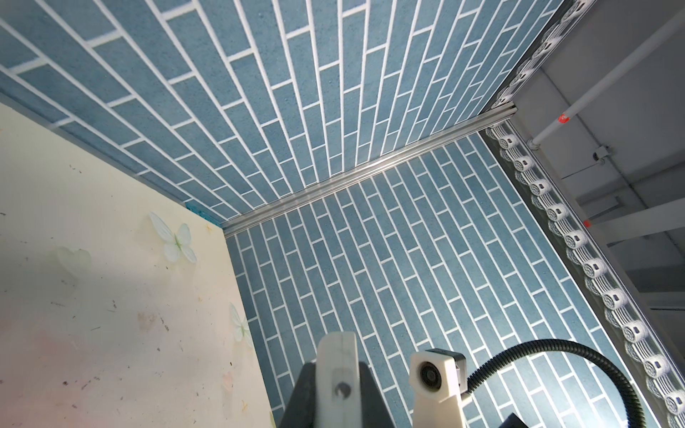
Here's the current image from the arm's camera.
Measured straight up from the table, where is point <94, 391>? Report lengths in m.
It's 0.000m up.
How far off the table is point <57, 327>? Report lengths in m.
It's 0.000m up.
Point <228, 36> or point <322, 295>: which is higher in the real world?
It's point <228, 36>.
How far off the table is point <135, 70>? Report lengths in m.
Its height is 0.111m.
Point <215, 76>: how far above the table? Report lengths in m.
It's 0.190m up.
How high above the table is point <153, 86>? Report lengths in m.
It's 0.114m up.
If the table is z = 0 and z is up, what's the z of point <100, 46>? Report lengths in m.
Its height is 0.101m.
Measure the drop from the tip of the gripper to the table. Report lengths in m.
The tips are 0.234m up.
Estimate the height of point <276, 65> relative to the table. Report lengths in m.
It's 0.274m up.
